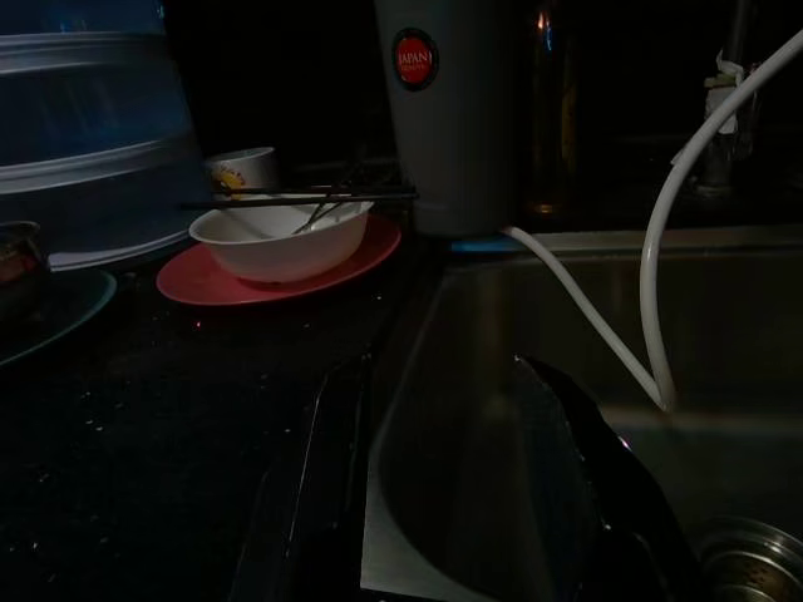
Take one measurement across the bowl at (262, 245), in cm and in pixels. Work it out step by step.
Real size ~ 12.0 cm
Endpoints: (209, 248), (361, 240)
Apparent size = sqrt((361 - 209)**2 + (248 - 240)**2) = 152 px
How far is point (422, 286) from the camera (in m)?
0.440
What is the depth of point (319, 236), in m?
0.386
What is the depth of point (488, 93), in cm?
43.6
